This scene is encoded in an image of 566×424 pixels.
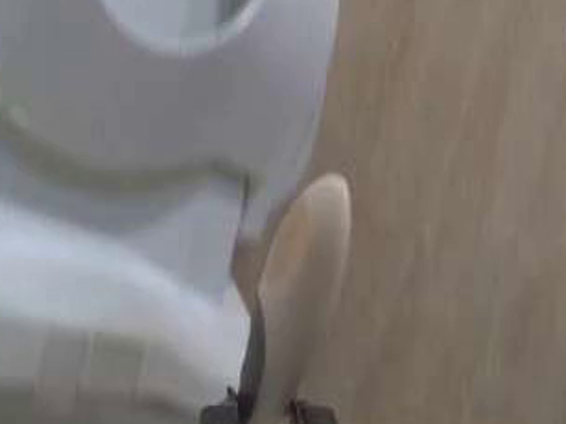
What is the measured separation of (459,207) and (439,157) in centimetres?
5.7

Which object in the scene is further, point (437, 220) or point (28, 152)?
point (437, 220)

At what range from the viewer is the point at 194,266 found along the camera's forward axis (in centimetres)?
49.8

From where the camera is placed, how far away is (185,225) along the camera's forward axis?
0.488 metres

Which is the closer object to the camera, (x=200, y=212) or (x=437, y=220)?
(x=200, y=212)

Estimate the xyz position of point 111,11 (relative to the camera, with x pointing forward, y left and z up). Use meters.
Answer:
(0.371, 0.109, 0.094)

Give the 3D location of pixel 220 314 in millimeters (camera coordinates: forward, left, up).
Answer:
(510, 56, -67)

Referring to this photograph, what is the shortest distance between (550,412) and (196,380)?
1.279 ft

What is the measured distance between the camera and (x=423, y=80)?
79.1 centimetres

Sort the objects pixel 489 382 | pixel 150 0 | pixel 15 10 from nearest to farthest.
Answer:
pixel 15 10
pixel 150 0
pixel 489 382

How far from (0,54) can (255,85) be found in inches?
7.22

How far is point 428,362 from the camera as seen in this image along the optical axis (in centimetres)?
71.2

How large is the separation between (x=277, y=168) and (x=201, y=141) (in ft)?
0.244

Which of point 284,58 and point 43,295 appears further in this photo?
point 284,58

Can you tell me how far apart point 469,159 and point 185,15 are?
0.397m

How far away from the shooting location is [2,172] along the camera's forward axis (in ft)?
1.243

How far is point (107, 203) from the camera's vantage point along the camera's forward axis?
1.453ft

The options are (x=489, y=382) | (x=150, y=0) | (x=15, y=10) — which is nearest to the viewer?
(x=15, y=10)

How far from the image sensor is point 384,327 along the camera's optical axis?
753 millimetres

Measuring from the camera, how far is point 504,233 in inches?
27.28

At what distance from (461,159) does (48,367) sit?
0.532 m

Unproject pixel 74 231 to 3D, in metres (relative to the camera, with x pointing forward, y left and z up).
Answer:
(0.425, 0.153, -0.011)

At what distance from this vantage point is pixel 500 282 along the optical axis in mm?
685
